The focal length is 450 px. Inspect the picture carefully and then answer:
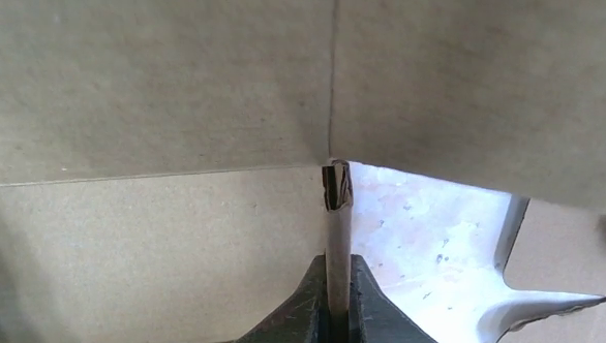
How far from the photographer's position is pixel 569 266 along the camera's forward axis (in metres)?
0.162

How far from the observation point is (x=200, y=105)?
0.385 ft

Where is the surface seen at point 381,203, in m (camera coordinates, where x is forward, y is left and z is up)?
(0.148, -0.026, -0.011)

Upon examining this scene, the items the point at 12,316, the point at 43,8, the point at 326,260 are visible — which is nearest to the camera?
the point at 43,8

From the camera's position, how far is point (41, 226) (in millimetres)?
149

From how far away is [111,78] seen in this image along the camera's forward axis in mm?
113

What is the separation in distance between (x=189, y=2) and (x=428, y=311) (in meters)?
0.138

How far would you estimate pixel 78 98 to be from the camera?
116 mm

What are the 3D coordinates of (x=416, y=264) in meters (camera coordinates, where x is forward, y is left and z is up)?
(0.161, -0.042, -0.035)

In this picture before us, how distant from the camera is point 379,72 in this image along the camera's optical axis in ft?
0.365

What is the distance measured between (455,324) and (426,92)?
0.110 m

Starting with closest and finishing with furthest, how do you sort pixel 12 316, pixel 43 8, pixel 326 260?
pixel 43 8 → pixel 326 260 → pixel 12 316

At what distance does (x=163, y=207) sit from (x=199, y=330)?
5.2 cm

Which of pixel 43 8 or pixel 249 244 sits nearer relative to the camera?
pixel 43 8

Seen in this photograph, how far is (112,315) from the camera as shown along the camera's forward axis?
0.164 meters

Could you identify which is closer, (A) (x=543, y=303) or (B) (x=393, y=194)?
(B) (x=393, y=194)

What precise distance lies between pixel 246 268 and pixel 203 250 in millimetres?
16

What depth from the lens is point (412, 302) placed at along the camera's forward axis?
0.169 metres

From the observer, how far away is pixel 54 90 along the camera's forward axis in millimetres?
115

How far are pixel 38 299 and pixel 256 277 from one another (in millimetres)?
74

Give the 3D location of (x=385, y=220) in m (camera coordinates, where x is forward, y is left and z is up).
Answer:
(0.152, -0.029, -0.017)

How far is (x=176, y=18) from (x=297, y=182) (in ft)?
0.201
